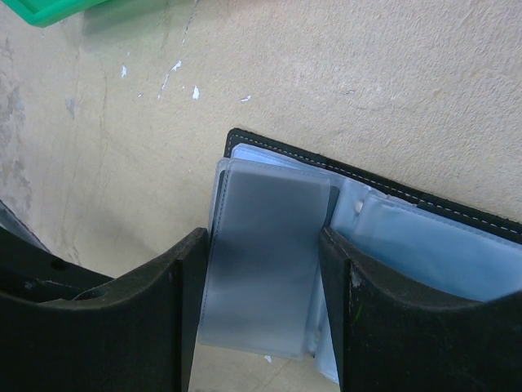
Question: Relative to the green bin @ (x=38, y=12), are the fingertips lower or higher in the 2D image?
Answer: In the 2D image, the fingertips appear lower than the green bin @ (x=38, y=12).

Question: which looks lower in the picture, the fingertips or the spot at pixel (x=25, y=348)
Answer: In the picture, the spot at pixel (x=25, y=348) appears lower than the fingertips.

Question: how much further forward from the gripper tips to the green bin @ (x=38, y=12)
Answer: That'd be 0.135 metres.

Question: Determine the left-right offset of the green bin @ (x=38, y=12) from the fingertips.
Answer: Estimate: 0.141 metres left.

